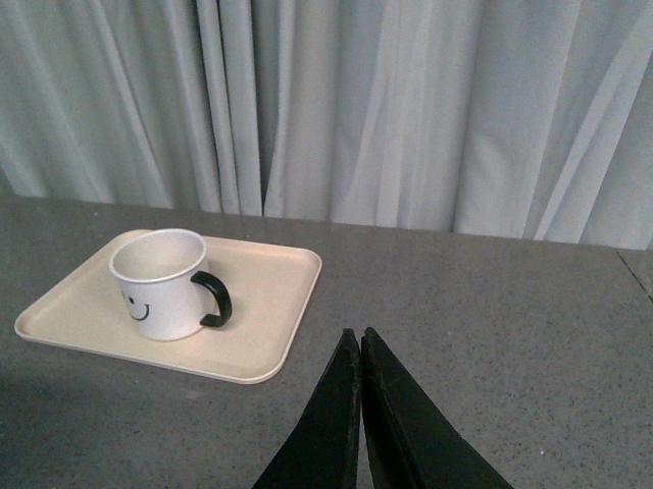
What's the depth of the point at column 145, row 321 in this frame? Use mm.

Approximately 406 millimetres.

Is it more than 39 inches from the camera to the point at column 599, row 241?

Nope.

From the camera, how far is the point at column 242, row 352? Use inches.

Approximately 16.4 inches.

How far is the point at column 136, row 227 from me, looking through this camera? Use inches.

Approximately 25.5 inches.

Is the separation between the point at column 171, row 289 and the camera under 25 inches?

Yep.

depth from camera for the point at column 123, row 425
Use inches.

Approximately 13.6 inches.

